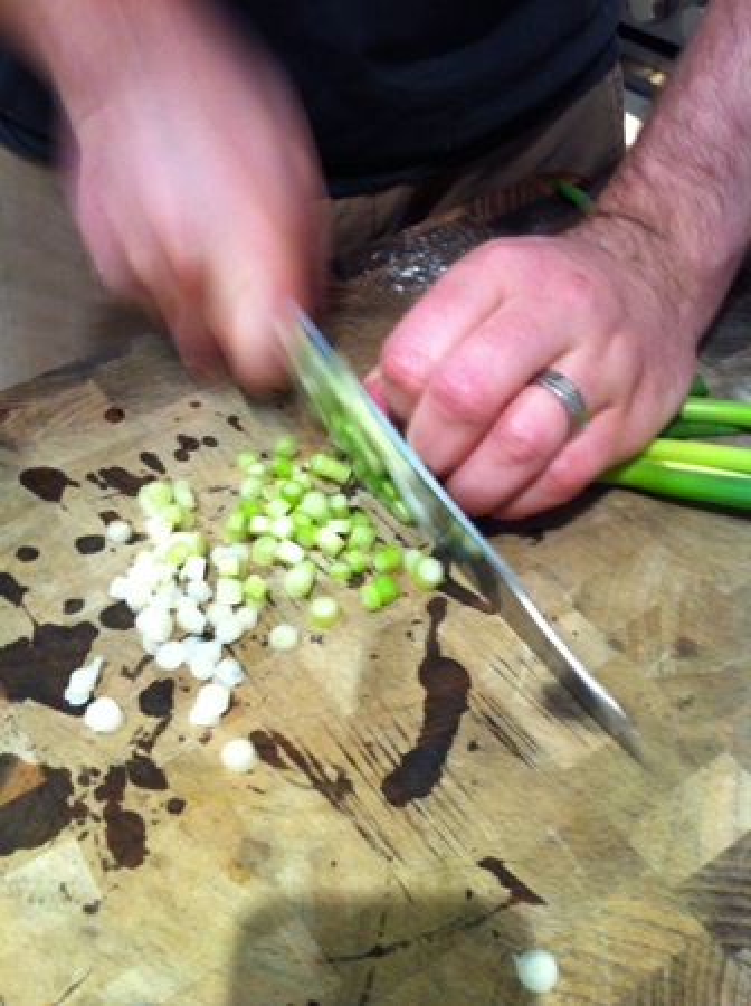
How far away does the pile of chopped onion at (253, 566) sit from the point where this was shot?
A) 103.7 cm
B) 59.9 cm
B
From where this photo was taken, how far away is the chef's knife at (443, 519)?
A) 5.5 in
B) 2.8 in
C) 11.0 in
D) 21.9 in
D
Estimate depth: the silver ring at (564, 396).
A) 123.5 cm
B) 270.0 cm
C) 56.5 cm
C
